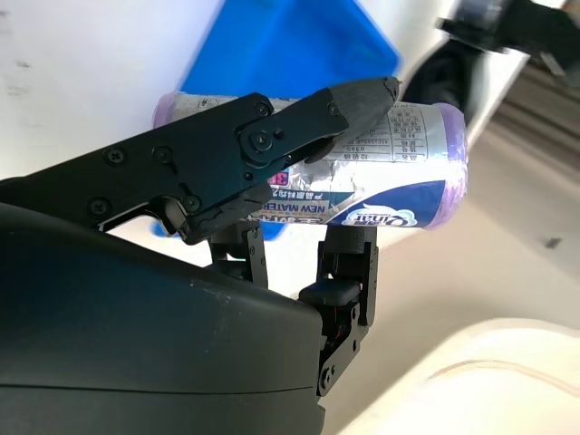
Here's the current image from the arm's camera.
Question: nearer the camera? the spot at pixel (195, 130) or the spot at pixel (121, 321)
Answer: the spot at pixel (121, 321)

Question: Please compute the straight-line distance between the spot at pixel (226, 152) and the spot at pixel (198, 136).
Answer: 7 mm

Question: Is it the case that the spot at pixel (194, 155) lies farther from the camera than the spot at pixel (119, 350)? Answer yes or no.
Answer: yes

Question: Given the spot at pixel (126, 365) and the spot at pixel (198, 136), return the one farther from the camera.
Answer: the spot at pixel (198, 136)

Question: Compute the depth of the spot at pixel (226, 152) in camera coordinates.
Answer: 84 mm

Question: Let me check the distance from the spot at pixel (194, 155) to the spot at pixel (126, 365).
Answer: 45 mm

